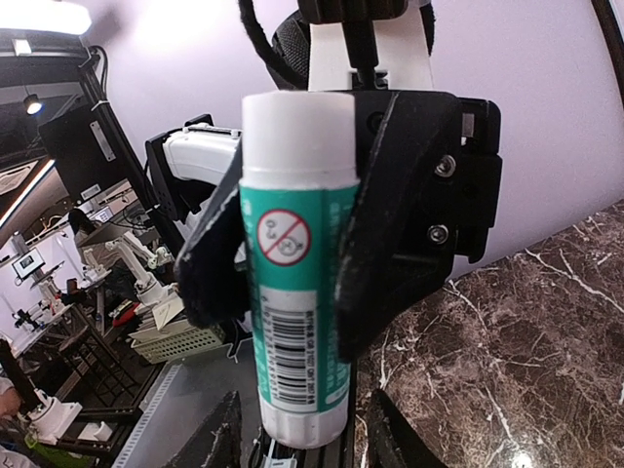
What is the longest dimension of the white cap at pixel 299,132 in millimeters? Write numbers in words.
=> Twenty millimetres.
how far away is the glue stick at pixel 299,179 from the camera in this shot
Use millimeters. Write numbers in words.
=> Fifty-four millimetres.
